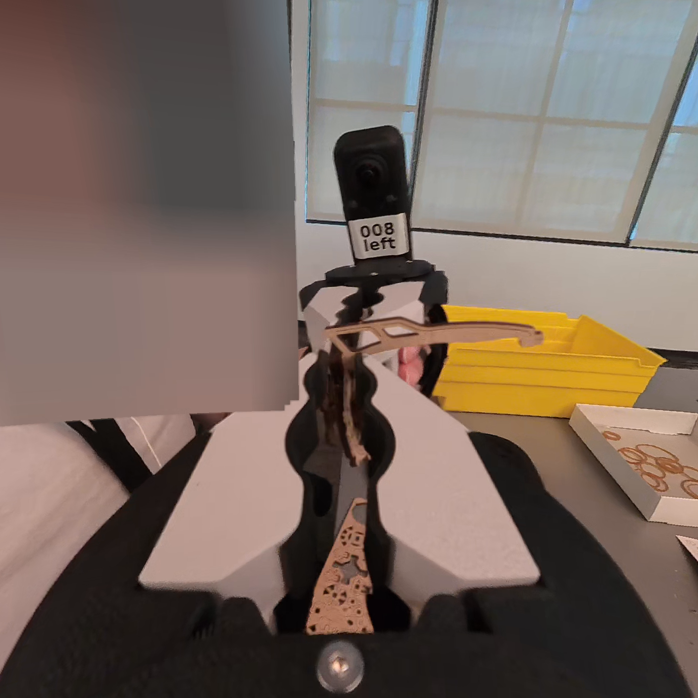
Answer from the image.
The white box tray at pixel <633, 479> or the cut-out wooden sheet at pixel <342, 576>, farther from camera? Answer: white box tray
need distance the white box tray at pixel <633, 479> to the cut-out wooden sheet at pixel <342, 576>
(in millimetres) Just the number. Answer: 329
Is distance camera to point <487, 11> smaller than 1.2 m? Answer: no
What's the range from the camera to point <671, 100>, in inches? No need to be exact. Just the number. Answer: 105
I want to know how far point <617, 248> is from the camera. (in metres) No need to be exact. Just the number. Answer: 2.88
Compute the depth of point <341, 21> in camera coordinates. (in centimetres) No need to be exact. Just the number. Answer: 258
